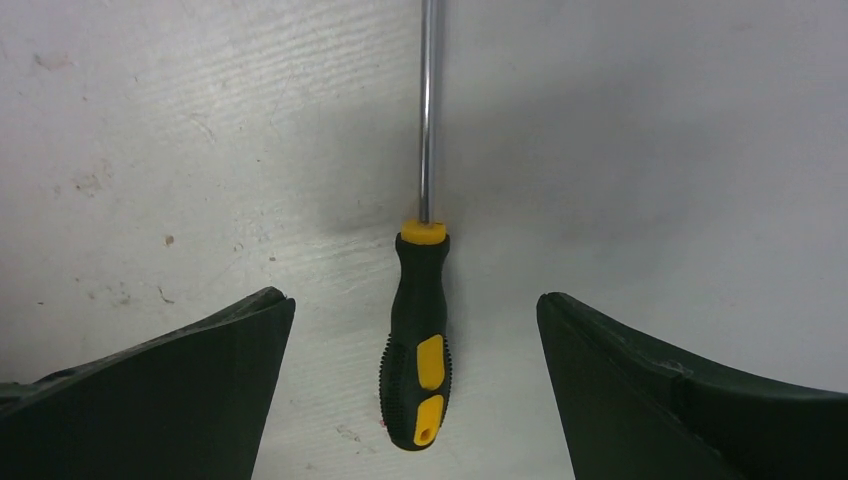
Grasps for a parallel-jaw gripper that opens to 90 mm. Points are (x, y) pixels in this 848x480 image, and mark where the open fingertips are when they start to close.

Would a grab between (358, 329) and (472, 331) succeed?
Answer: Yes

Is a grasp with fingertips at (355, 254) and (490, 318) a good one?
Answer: Yes

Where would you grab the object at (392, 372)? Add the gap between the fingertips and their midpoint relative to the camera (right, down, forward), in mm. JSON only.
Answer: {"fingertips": [[360, 324], [476, 330]], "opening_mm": 48, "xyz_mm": [-1, 37, 182]}

